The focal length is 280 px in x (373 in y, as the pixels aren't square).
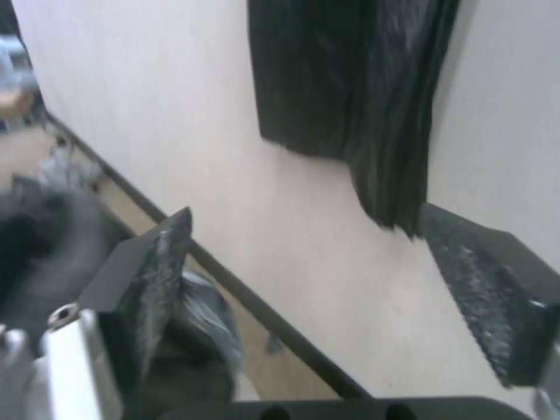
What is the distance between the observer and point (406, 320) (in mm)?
462

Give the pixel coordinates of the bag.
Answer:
(35, 251)

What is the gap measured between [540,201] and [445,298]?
15.4 centimetres

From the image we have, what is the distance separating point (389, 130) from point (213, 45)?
406 mm

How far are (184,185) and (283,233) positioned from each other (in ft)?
1.194

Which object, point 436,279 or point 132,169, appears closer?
point 436,279

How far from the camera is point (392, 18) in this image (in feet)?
0.837

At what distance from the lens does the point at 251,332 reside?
0.734 meters

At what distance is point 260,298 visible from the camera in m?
0.738

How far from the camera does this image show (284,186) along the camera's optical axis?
551 millimetres

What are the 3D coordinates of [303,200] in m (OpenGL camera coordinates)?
(0.041, 0.013, -0.531)

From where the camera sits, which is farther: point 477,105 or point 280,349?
point 280,349

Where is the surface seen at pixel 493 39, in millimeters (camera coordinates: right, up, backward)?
(211, 127, -278)

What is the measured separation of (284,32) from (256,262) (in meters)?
0.428

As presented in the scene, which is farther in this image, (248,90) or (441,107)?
(248,90)

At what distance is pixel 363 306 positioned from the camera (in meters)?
0.516

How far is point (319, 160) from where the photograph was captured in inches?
18.65

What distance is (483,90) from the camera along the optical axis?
29.8 centimetres
